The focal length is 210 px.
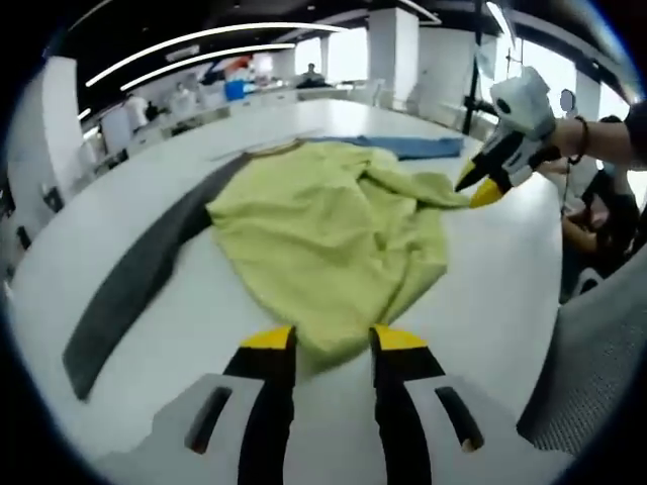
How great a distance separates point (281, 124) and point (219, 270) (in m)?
0.536

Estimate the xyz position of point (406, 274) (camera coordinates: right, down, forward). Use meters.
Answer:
(0.060, 0.029, 0.163)

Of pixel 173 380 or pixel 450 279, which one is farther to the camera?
pixel 450 279

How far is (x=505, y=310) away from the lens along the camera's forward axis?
12.9 cm

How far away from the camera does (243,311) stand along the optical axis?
141 mm

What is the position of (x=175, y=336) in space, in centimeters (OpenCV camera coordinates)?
(-11.9, 7.5, 11.8)

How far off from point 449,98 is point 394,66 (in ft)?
4.266

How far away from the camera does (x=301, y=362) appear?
115 millimetres

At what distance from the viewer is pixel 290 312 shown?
14.0 centimetres

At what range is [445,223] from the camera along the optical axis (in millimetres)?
212

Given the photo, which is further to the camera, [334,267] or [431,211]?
[431,211]

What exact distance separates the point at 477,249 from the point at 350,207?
14.0cm

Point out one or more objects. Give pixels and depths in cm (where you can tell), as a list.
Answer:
- yellow-green garment (324, 232): 20.0 cm
- person (591, 217)
- white table (142, 192)

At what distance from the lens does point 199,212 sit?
8.84 inches

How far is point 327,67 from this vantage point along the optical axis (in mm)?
4162

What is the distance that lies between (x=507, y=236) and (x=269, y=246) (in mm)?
271

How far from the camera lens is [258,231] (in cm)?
20.1
